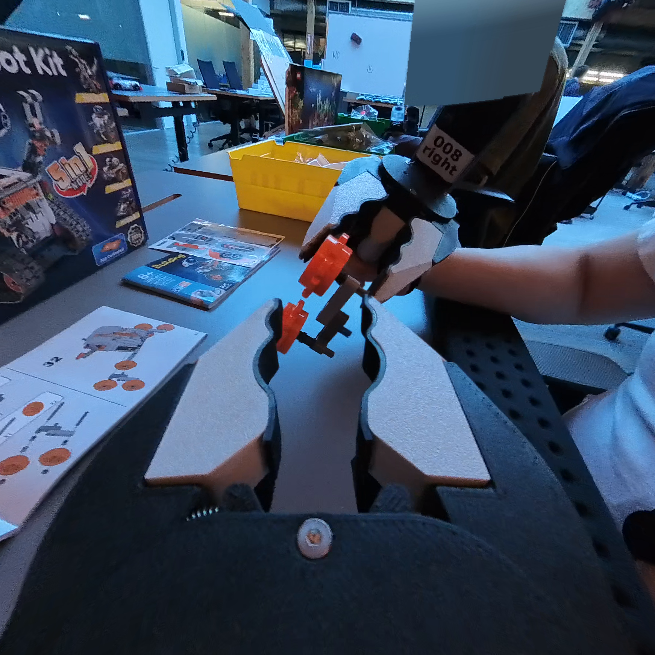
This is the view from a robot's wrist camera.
in the picture how much farther away the spot at pixel 96,15 is than the spot at pixel 130,251
Roughly is fine. Spell it out.

Three hundred fifty-three centimetres.

quick q: the spot at pixel 382,363 under 20 centimetres from the cam?

Yes.

Depth-wise, the spot at pixel 584,279 or the spot at pixel 432,651: which comes first?

The spot at pixel 432,651.

Range to the spot at pixel 469,175? Roughly is fine. Spell it out.

Ninety-seven centimetres.

I'd like to know the distance between the spot at pixel 432,651 and the spot at pixel 96,15. Roughly is fine. Spell it out.

Six hundred fifty centimetres.

If I'm looking through this camera, how far away is the spot at pixel 295,400? Roughly is fine. Spell it out.

Twenty-six centimetres.

